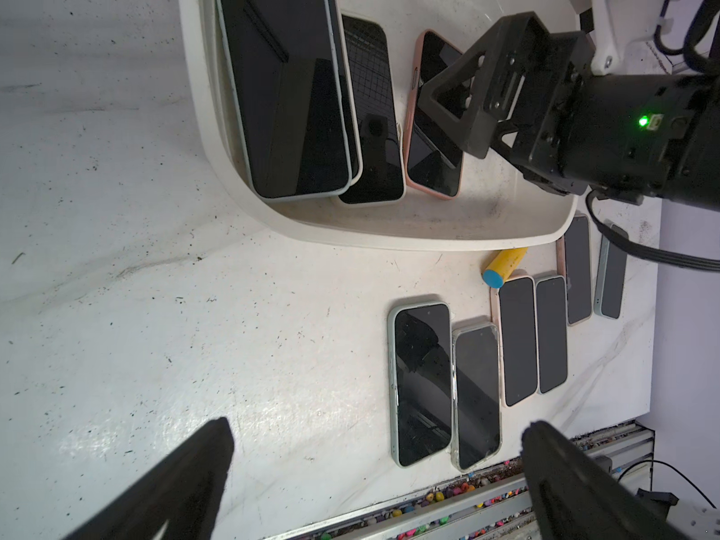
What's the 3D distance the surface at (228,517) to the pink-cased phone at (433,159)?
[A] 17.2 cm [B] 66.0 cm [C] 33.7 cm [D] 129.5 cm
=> [C]
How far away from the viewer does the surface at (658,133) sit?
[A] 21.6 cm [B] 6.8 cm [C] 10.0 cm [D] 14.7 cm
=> [D]
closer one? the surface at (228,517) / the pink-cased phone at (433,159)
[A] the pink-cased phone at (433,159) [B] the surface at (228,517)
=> [B]
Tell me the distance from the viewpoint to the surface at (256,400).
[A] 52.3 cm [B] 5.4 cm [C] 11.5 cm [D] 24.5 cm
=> [D]
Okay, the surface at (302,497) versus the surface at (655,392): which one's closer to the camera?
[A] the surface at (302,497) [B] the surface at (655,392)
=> [A]
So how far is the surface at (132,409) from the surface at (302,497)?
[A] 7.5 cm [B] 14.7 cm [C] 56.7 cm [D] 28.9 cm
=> [B]
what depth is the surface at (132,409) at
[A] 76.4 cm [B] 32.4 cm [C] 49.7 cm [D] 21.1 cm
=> [D]
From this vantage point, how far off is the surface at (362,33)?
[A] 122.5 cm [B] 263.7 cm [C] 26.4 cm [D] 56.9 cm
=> [C]
